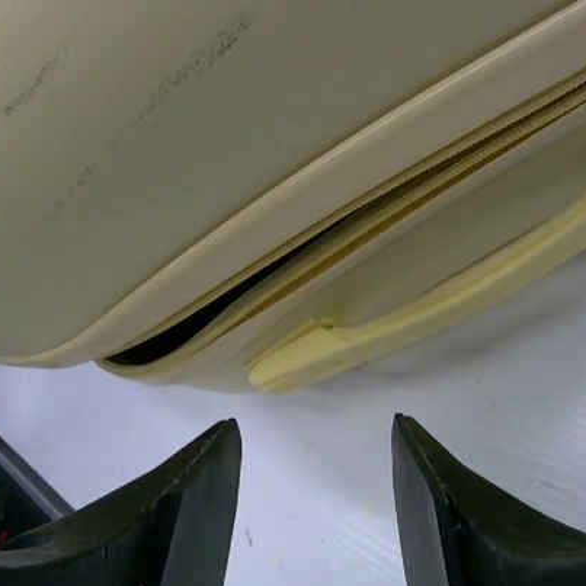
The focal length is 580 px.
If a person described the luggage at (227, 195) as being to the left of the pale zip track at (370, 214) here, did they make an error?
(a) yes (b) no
b
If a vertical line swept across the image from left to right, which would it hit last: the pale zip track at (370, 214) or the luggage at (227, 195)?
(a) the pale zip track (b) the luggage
a
